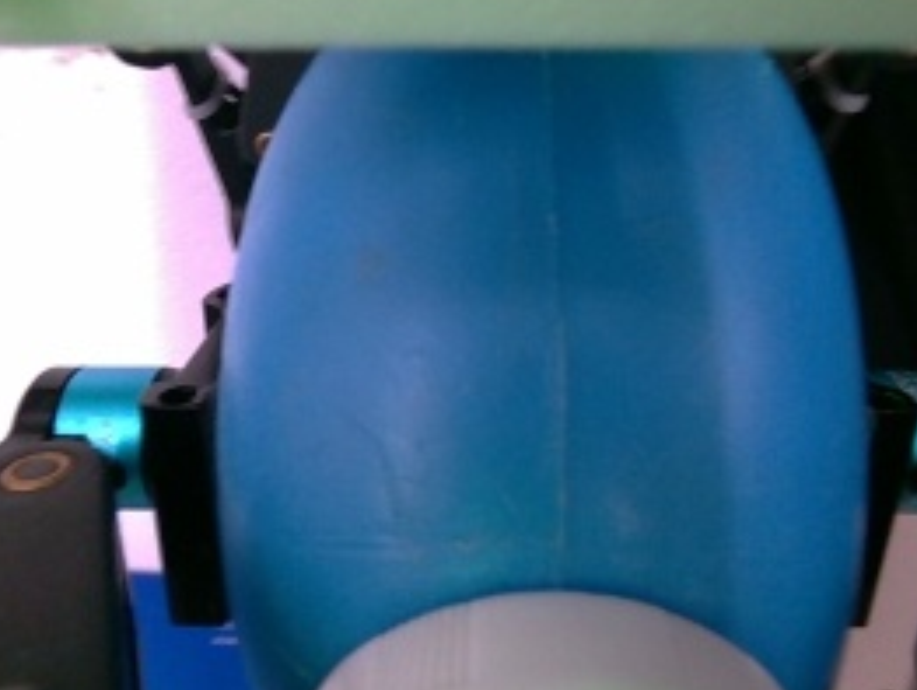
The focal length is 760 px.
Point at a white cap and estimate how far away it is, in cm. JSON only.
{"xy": [551, 681], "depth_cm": 5.2}
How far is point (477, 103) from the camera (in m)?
0.07
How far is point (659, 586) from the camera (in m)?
0.06
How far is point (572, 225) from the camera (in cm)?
6.4
